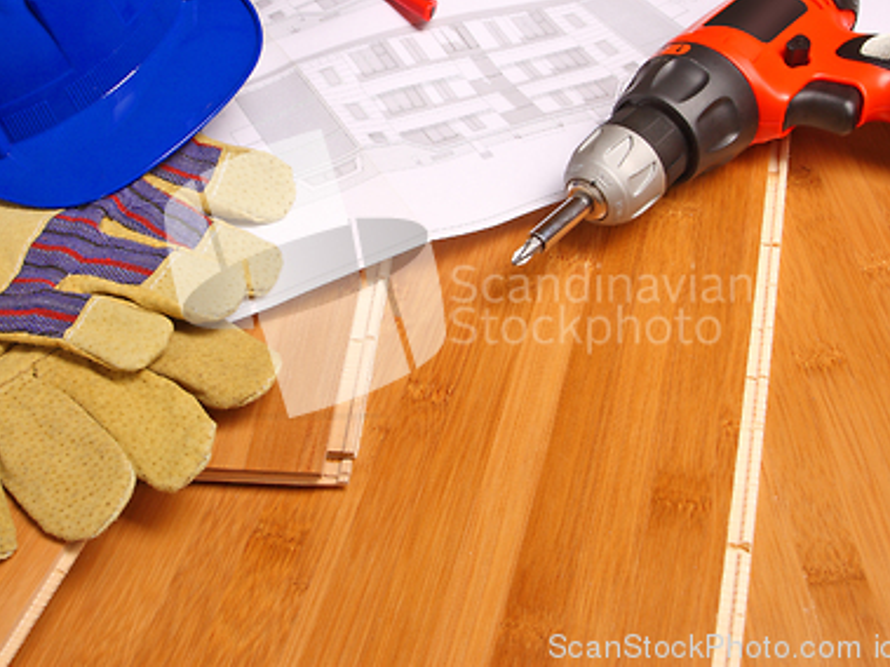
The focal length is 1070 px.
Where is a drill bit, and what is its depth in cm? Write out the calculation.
Position in the image: (555, 226)
Endpoints: (513, 264), (588, 196)
Size in the image = √((588 − 513)² + (264 − 196)²) = 101 px
Real size ≈ 5.3 cm
Depth = focal length × real size / size in the image = 1070 × 5.3 / 101 = 56.1 cm
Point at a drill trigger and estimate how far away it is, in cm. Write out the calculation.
Position in the image: (825, 106)
Endpoints: (785, 111), (860, 104)
Size in the image = √((860 − 785)² + (111 − 104)²) = 75 px
Real size ≈ 4.2 cm
Depth = focal length × real size / size in the image = 1070 × 4.2 / 75 = 59.9 cm
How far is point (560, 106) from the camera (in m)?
0.67
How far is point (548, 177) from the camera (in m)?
0.63
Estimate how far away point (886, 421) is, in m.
0.52
